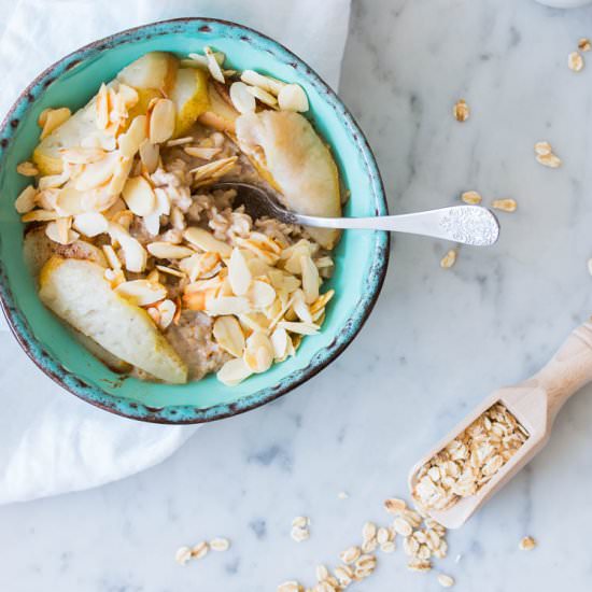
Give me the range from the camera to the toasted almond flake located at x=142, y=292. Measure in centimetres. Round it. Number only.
51
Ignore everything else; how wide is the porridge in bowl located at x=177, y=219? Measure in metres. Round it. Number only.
0.12
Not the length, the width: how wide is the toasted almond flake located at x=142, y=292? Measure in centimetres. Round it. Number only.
1
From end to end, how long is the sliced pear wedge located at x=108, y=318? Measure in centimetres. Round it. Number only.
7
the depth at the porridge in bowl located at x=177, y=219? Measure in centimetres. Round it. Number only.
52
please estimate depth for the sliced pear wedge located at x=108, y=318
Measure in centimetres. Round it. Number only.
51
